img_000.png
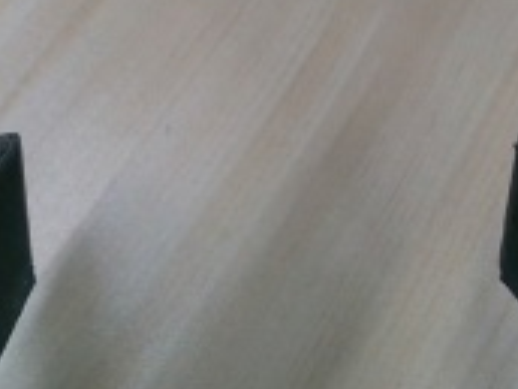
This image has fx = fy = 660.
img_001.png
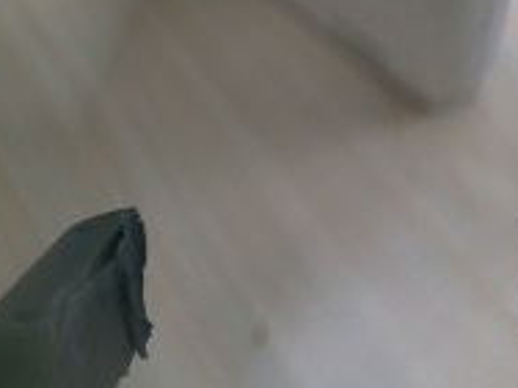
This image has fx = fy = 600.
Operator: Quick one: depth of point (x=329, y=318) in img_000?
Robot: 13 centimeters.
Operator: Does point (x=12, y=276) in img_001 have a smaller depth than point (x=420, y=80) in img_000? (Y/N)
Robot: N.
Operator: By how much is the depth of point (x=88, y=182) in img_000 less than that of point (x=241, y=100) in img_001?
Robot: 11 centimeters.
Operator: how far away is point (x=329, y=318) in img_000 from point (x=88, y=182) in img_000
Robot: 5 centimeters.
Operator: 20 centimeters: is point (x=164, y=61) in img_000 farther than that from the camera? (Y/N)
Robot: N.
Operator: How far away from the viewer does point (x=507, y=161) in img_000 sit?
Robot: 14 centimeters.
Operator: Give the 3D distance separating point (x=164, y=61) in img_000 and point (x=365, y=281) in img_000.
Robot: 6 centimeters.
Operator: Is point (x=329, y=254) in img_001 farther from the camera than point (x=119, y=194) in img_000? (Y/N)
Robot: Y.
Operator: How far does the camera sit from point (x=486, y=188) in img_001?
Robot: 22 centimeters.
